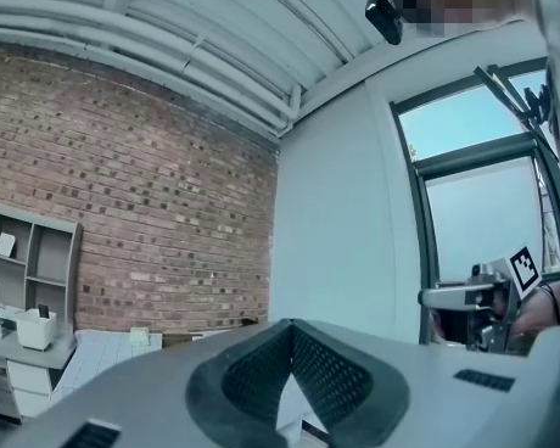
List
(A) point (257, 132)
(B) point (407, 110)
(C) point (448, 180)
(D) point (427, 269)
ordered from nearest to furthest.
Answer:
1. (D) point (427, 269)
2. (C) point (448, 180)
3. (B) point (407, 110)
4. (A) point (257, 132)

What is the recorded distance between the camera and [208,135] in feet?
4.647

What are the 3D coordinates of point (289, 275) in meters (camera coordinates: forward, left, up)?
(1.439, -0.071, -0.415)

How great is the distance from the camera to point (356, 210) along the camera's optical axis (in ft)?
3.714

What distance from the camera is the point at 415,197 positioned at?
963 mm

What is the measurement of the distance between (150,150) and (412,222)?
5.546 feet

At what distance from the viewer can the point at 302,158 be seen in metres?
1.641

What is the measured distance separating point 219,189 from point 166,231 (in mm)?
522

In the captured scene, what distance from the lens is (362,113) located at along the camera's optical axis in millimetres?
1253

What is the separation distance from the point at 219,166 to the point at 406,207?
1359mm

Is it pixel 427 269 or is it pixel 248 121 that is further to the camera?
pixel 248 121

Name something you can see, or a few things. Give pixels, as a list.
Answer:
- table [112,351]

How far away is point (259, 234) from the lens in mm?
1597

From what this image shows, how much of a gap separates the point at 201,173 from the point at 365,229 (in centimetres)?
122.7

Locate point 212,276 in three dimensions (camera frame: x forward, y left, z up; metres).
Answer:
(1.261, 0.488, -0.379)

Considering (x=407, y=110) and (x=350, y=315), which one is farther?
(x=407, y=110)

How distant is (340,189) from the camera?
4.146 feet

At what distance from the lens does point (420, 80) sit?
1.026 metres
